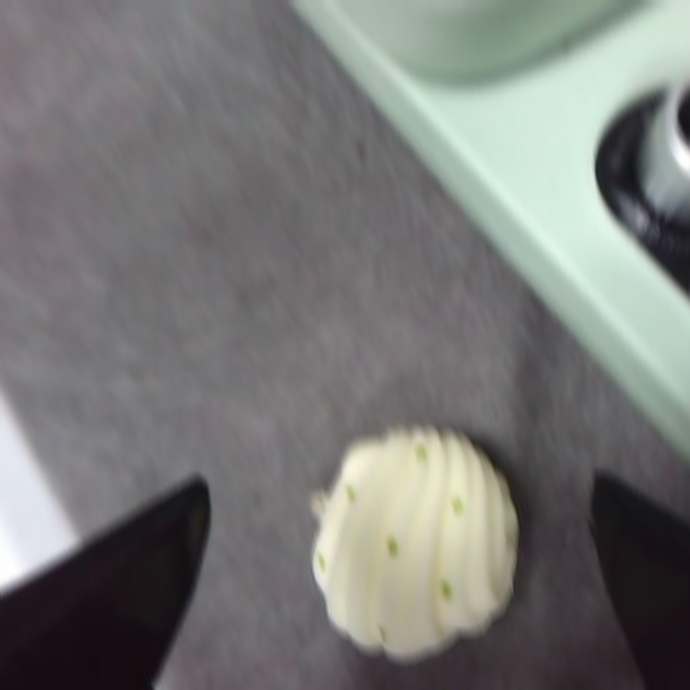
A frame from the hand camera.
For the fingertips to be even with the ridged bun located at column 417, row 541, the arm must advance 3 cm.
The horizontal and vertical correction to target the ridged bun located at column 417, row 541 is 0 cm to the right and 3 cm down.
